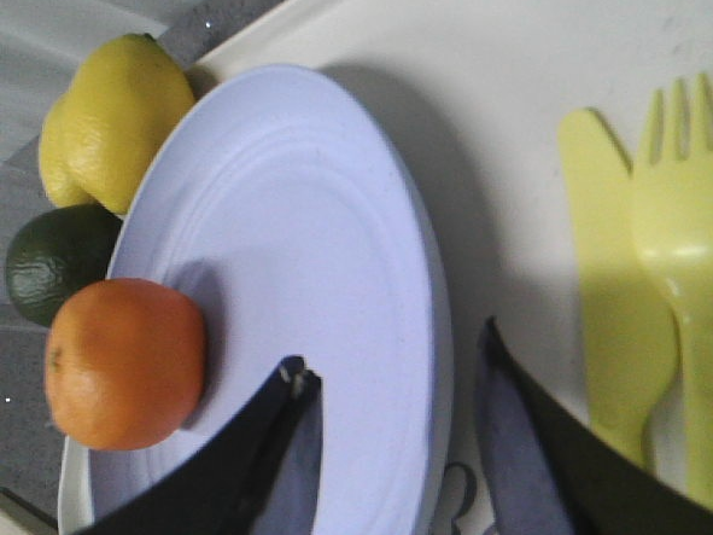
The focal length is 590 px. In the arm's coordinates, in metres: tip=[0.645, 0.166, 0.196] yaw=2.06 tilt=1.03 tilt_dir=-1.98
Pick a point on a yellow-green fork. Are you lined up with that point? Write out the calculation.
Yellow-green fork: pixel (694, 237)
Where the gripper would land if it went straight down: (554, 411)
Error right in the picture ≈ 0.043 m
Error up in the picture ≈ 0.032 m
Picture right, in the arm's axes = (cos(yaw), sin(yaw)) = (cos(2.06), sin(2.06)) = (-0.470, 0.883)
Picture up, in the arm's axes = (-sin(yaw), cos(yaw)) = (-0.883, -0.470)
Move = error right · picture right + error up · picture up = 0.043 · (-0.470, 0.883) + 0.032 · (-0.883, -0.470) = (-0.048, 0.023) m
New position = tip + move = (0.645, 0.166) + (-0.048, 0.023) = (0.597, 0.189) m
Length of the move = √((-0.048)² + 0.023²) = 0.053 m
Lined up (within 0.02 m)? 0.053 ≥ 0.02, so no
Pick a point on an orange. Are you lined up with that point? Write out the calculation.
Orange: pixel (121, 362)
Where the gripper would land if it went straight down: (554, 411)
Error right in the picture ≈ -0.153 m
Error up in the picture ≈ 0.027 m
Picture right, in the arm's axes = (cos(yaw), sin(yaw)) = (cos(2.06), sin(2.06)) = (-0.470, 0.883)
Picture up, in the arm's axes = (-sin(yaw), cos(yaw)) = (-0.883, -0.470)
Move = error right · picture right + error up · picture up = -0.153 · (-0.470, 0.883) + 0.027 · (-0.883, -0.470) = (0.048, -0.148) m
New position = tip + move = (0.645, 0.166) + (0.048, -0.148) = (0.693, 0.018) m
Length of the move = √(0.048² + (-0.148)²) = 0.156 m
Lined up (within 0.02 m)? 0.156 ≥ 0.02, so no
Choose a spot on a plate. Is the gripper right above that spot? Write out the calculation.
Plate: pixel (288, 283)
Where the gripper would land if it went straight down: (554, 411)
Error right in the picture ≈ -0.113 m
Error up in the picture ≈ 0.059 m
Picture right, in the arm's axes = (cos(yaw), sin(yaw)) = (cos(2.06), sin(2.06)) = (-0.470, 0.883)
Picture up, in the arm's axes = (-sin(yaw), cos(yaw)) = (-0.883, -0.470)
Move = error right · picture right + error up · picture up = -0.113 · (-0.470, 0.883) + 0.059 · (-0.883, -0.470) = (0.001, -0.128) m
New position = tip + move = (0.645, 0.166) + (0.001, -0.128) = (0.646, 0.038) m
Length of the move = √(0.001² + (-0.128)²) = 0.128 m
Lined up (within 0.02 m)? 0.128 ≥ 0.02, so no
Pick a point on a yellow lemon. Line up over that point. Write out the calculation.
Yellow lemon: pixel (116, 115)
Where the gripper would land if it went straight down: (554, 411)
Error right in the picture ≈ -0.177 m
Error up in the picture ≈ 0.145 m
Picture right, in the arm's axes = (cos(yaw), sin(yaw)) = (cos(2.06), sin(2.06)) = (-0.470, 0.883)
Picture up, in the arm's axes = (-sin(yaw), cos(yaw)) = (-0.883, -0.470)
Move = error right · picture right + error up · picture up = -0.177 · (-0.470, 0.883) + 0.145 · (-0.883, -0.470) = (-0.045, -0.224) m
New position = tip + move = (0.645, 0.166) + (-0.045, -0.224) = (0.600, -0.058) m
Length of the move = √((-0.045)² + (-0.224)²) = 0.228 m
Lined up before moving (within 0.02 m)? 0.228 ≥ 0.02, so no
